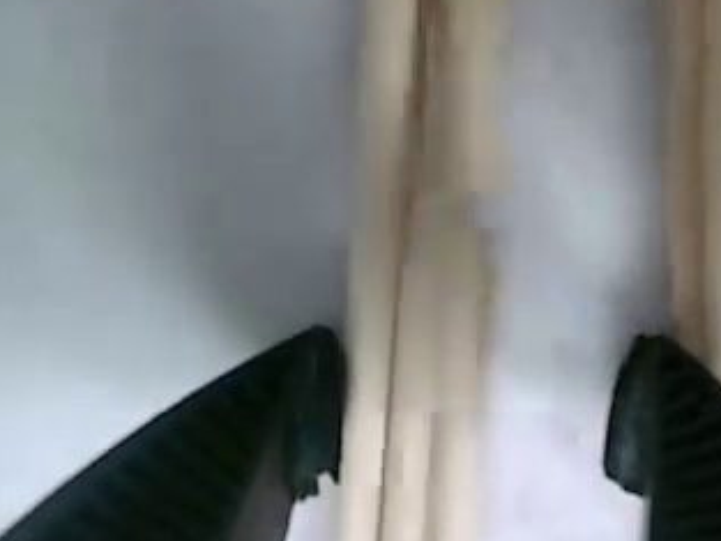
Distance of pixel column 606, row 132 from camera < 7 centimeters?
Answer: nope
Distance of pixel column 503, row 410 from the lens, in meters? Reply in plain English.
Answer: Looking through the camera, pixel column 503, row 410 is about 0.15 meters away.
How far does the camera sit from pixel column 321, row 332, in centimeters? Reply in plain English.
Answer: The depth of pixel column 321, row 332 is 14 centimeters.
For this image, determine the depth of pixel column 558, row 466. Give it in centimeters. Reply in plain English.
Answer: Pixel column 558, row 466 appears at a camera distance of 15 centimeters.
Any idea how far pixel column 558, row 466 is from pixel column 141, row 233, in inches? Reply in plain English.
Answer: The estimated distance from pixel column 141, row 233 to pixel column 558, row 466 is 3 inches.
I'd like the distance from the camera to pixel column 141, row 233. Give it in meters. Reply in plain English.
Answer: The z-distance from the camera to pixel column 141, row 233 is 0.14 meters.
